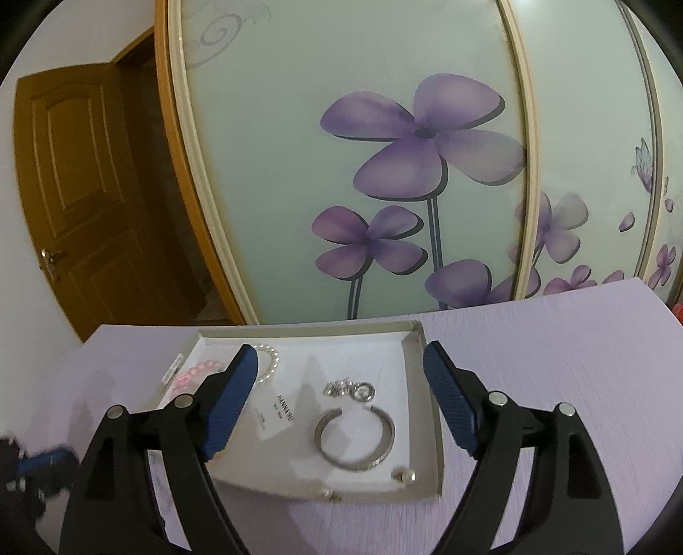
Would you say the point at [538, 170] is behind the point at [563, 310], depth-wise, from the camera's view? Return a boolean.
true
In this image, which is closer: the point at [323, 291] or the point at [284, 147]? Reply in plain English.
From the camera's viewpoint, the closer of the point at [323, 291] and the point at [284, 147] is the point at [284, 147].
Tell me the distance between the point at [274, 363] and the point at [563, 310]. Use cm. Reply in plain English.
The distance separating the point at [274, 363] and the point at [563, 310] is roughly 38.3 centimetres.
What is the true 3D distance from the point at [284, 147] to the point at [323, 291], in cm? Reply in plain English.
The point at [284, 147] and the point at [323, 291] are 38.8 centimetres apart.
